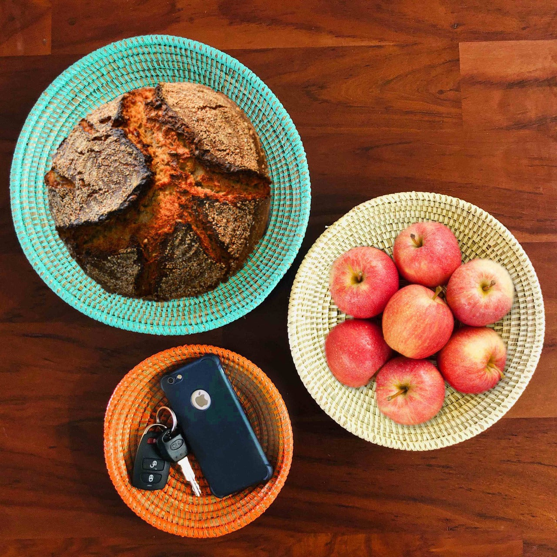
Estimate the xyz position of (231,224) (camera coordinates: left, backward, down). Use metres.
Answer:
(0.06, -0.64, -0.07)

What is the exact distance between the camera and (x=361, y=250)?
704 mm

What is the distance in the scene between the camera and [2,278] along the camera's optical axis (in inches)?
33.4

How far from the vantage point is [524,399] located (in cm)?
84

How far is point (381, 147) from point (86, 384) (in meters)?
0.67

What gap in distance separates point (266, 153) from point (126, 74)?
25cm

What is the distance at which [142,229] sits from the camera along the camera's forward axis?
618mm

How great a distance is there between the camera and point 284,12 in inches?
32.9

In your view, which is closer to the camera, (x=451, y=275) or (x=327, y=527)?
(x=451, y=275)

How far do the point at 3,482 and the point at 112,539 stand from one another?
0.22 metres

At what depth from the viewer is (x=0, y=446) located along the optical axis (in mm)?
860

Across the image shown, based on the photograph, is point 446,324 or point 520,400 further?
point 520,400

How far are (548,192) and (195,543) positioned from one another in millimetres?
878

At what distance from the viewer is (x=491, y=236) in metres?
0.72

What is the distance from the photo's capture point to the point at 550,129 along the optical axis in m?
0.84

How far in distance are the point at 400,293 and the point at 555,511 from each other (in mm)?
534

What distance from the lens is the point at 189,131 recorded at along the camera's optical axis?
0.61 m

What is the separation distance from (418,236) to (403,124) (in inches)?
9.8

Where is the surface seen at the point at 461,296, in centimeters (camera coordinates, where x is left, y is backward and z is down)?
(-26, -67, 2)

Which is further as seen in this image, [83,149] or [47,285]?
[47,285]

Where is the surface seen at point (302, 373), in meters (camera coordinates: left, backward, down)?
(-0.04, -0.73, 0.14)
